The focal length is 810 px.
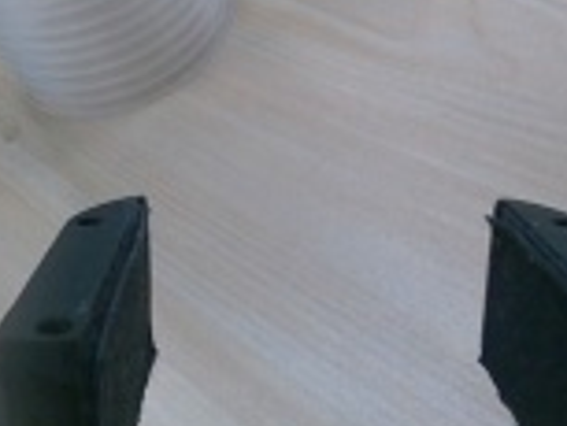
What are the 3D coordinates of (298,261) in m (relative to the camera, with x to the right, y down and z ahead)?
(0.003, 0.011, 0.181)

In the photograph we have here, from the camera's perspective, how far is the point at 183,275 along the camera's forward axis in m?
0.186

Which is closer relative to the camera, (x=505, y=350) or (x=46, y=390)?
(x=46, y=390)

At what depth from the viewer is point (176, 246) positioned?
191 mm

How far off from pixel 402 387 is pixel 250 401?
3.1 centimetres

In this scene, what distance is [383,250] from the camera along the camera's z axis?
0.584ft

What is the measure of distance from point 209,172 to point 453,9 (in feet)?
0.260

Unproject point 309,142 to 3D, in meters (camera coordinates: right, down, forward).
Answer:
(0.006, -0.017, 0.201)

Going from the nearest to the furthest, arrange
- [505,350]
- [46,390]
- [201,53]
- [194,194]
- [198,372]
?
[46,390] → [505,350] → [198,372] → [194,194] → [201,53]

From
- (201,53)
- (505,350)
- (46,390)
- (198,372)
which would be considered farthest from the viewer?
(201,53)

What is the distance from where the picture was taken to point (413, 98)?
0.662ft

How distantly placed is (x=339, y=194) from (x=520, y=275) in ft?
0.325

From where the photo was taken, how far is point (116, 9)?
0.200 m

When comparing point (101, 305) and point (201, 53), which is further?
point (201, 53)

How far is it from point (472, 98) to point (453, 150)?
0.017 metres

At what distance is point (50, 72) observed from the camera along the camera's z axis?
0.214 metres

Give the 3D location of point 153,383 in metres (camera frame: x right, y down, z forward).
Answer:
(-0.028, 0.036, 0.171)

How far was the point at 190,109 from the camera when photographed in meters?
0.217

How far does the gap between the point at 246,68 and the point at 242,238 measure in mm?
57

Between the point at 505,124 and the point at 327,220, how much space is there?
1.88 inches

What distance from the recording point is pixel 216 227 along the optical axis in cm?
19.2

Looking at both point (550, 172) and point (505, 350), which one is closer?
point (505, 350)

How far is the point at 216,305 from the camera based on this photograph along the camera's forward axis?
0.179 metres
